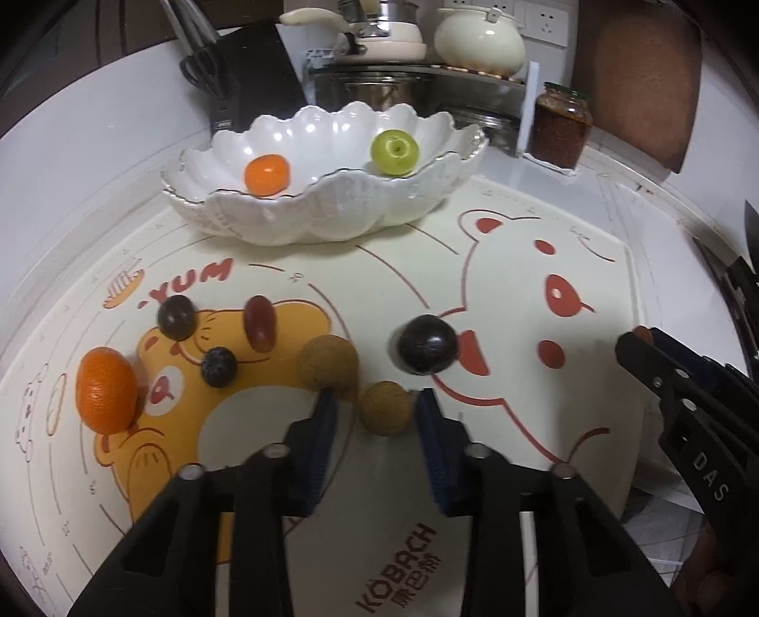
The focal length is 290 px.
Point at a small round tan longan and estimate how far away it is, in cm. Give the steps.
Location: (384, 408)
Opposite edges: (383, 436), (387, 381)
Size in pixels = √((387 − 383)² + (436 − 381)²) = 55 px
Physical size ≈ 2.2 cm
Depth = focal length × physical size / size in pixels = 290 × 2.2 / 55 = 11.6 cm
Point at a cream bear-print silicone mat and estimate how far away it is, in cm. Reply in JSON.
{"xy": [546, 427], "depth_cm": 11.9}
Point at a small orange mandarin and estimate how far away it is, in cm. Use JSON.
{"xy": [267, 174], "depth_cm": 23.0}
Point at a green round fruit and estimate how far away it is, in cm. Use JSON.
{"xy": [395, 153], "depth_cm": 24.0}
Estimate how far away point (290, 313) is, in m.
0.167
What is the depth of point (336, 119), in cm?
30.3
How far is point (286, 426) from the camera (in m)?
0.124
